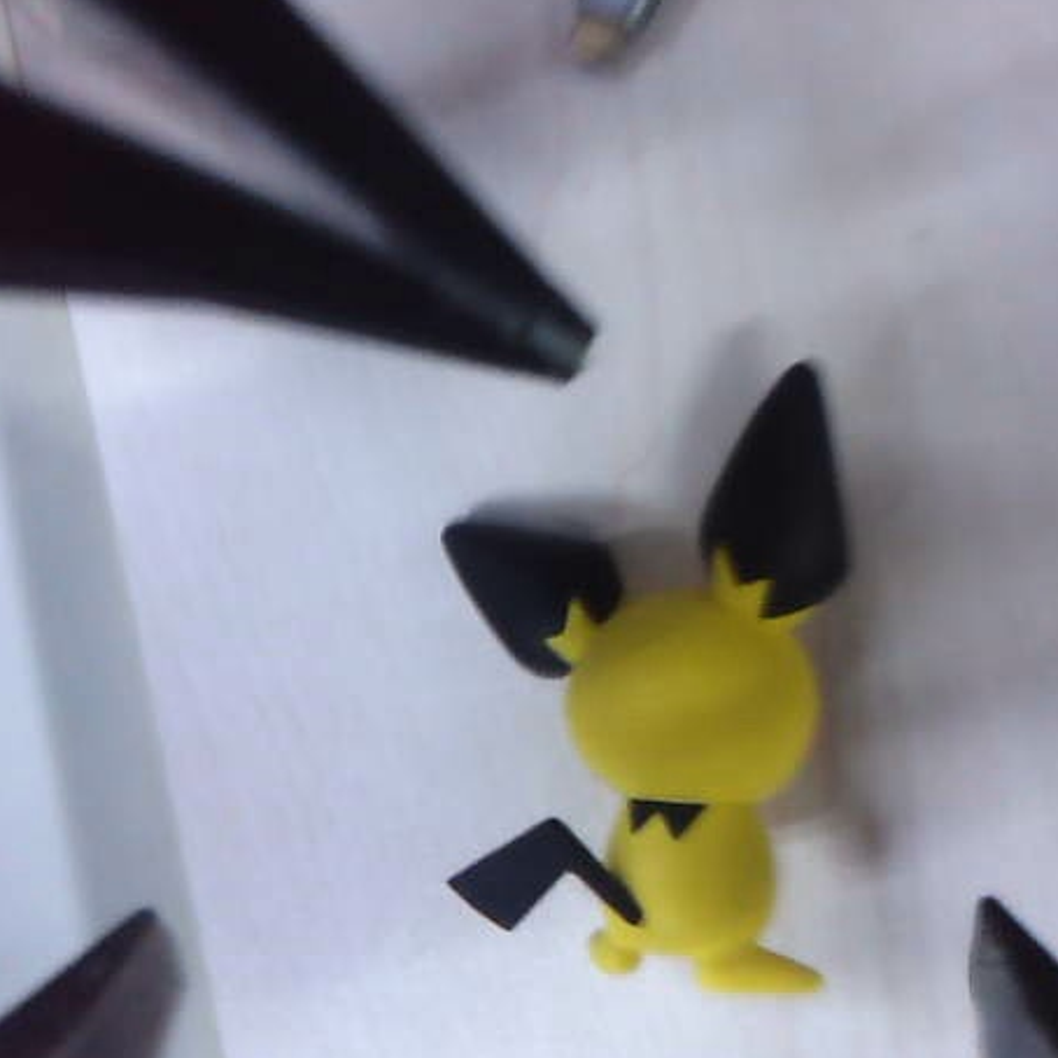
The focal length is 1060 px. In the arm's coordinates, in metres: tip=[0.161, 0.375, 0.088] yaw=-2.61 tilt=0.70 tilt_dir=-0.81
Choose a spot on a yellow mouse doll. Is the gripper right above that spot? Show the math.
Yellow mouse doll: pixel (693, 693)
Where the gripper would land: (648, 856)
Offset right in the image: about 0.005 m
Offset up in the image: about 0.019 m
Image right, in the arm's axes = (cos(yaw), sin(yaw)) = (cos(-2.61), sin(-2.61)) = (-0.862, -0.507)
Image up, in the arm's axes = (-sin(yaw), cos(yaw)) = (0.507, -0.862)
Move = offset right * image right + offset up * image up = 0.005 * (-0.862, -0.507) + 0.019 * (0.507, -0.862) = (0.005, -0.019) m
Target = tip + move = (0.161, 0.375) + (0.005, -0.019) = (0.166, 0.356) m
Distance to move = sqrt(0.005^2 + (-0.019)^2) = 0.01965 m
Lined up (within 0.02 m)? 0.01965 < 0.02, so yes
